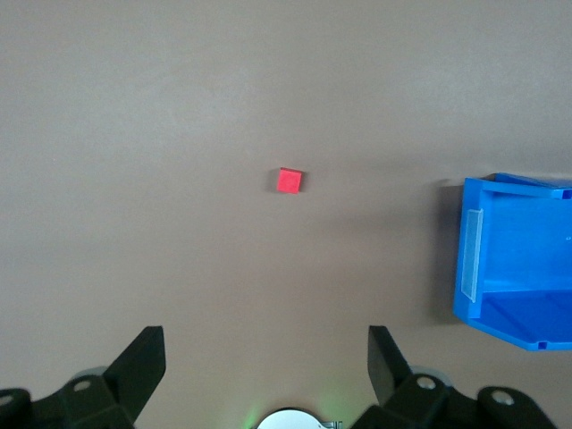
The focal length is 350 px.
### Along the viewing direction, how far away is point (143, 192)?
60.7 cm

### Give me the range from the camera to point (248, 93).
56.5 cm

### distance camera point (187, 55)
55.4 cm

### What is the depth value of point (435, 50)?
54.5 cm

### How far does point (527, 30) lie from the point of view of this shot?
53.6 cm

